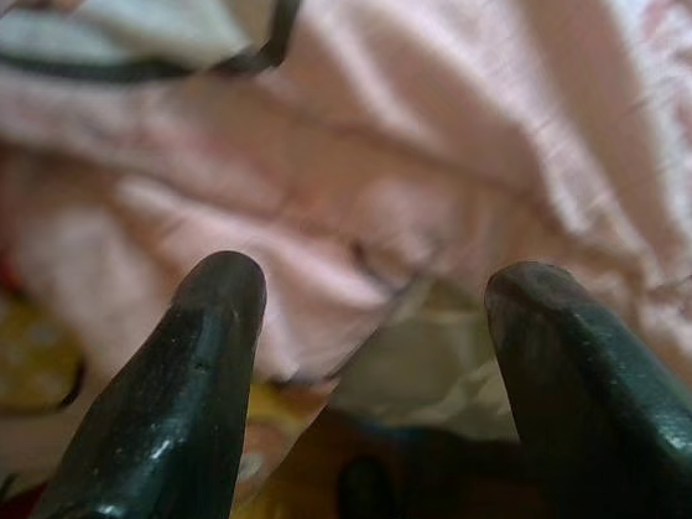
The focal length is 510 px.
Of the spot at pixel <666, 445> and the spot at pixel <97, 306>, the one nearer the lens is the spot at pixel <666, 445>.
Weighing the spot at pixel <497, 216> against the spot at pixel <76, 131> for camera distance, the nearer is the spot at pixel <76, 131>.
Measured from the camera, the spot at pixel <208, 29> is 19 cm away.
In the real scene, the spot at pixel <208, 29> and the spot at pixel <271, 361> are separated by 14 cm, point to point.
